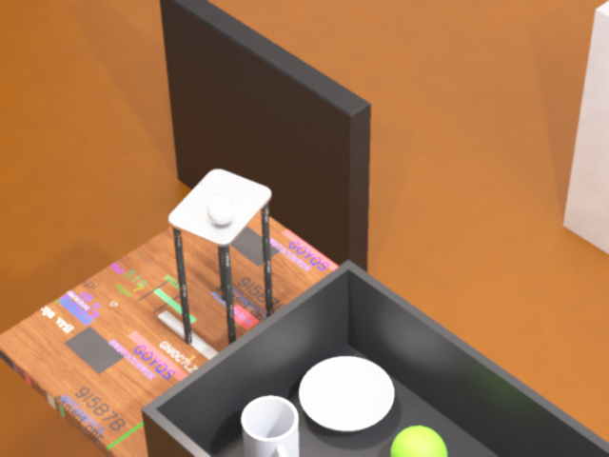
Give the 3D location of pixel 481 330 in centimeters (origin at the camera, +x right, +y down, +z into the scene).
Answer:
(38.9, 22.6, 320.4)

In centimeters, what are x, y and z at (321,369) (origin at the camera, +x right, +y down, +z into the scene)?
(2.5, 21.3, 218.6)

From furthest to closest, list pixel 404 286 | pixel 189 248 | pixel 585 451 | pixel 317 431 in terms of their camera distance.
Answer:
pixel 404 286 > pixel 189 248 > pixel 317 431 > pixel 585 451

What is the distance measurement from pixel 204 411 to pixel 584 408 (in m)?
1.232

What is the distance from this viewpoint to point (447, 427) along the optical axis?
2142 millimetres

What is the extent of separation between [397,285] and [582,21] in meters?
1.145

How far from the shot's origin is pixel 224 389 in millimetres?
2066

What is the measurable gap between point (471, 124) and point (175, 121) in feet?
2.571

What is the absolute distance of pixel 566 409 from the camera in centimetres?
304.2

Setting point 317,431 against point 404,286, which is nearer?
point 317,431

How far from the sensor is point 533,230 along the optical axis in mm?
3428

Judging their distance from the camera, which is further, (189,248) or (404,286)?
(404,286)

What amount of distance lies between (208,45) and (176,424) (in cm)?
130.4

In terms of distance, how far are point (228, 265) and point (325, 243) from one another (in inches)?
43.90

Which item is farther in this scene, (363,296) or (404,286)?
(404,286)

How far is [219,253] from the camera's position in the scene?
2.263 m

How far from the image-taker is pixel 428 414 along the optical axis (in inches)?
85.05

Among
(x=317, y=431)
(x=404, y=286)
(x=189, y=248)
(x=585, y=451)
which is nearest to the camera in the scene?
(x=585, y=451)

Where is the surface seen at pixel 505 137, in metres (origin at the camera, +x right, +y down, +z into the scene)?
(0.509, -0.230, 3.671)

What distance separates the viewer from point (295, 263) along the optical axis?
2396 mm

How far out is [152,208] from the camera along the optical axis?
137.97 inches

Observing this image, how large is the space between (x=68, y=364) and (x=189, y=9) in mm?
1125

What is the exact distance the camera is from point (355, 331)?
222.6cm
